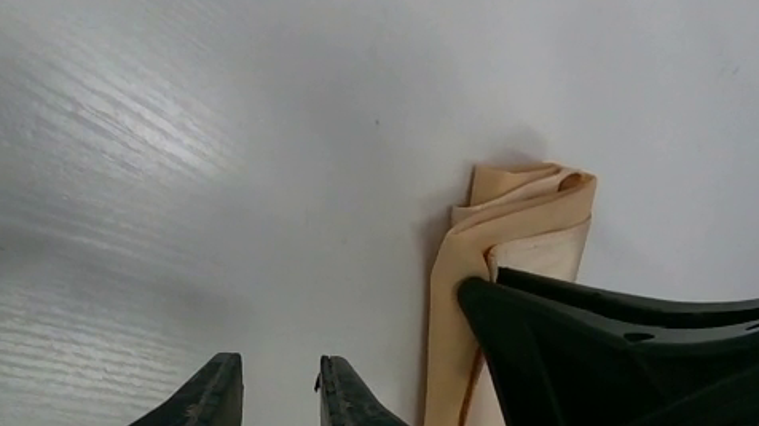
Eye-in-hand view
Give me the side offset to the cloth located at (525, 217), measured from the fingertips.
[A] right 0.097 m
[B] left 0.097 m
A
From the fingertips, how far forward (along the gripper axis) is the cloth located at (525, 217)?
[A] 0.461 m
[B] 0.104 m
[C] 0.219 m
B
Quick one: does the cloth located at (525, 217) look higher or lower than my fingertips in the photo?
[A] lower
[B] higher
B
